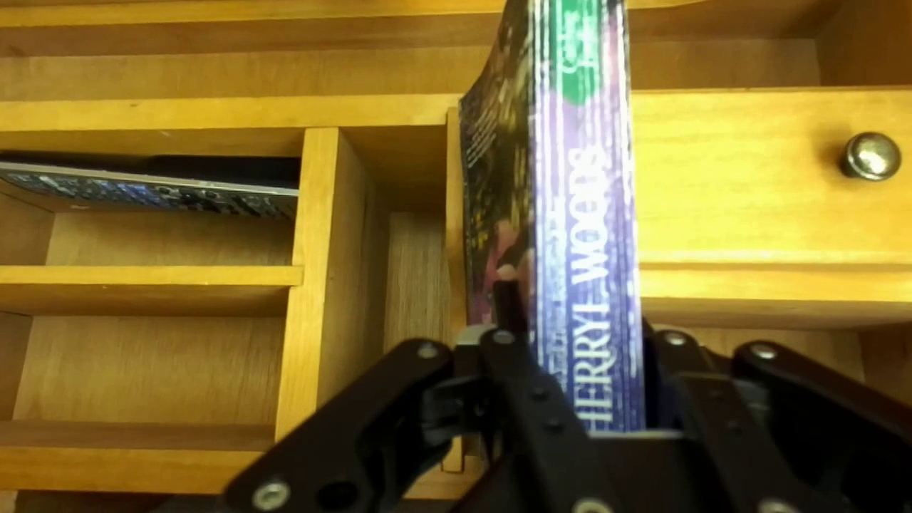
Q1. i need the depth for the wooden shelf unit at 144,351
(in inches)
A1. Approximately 15.3 inches.

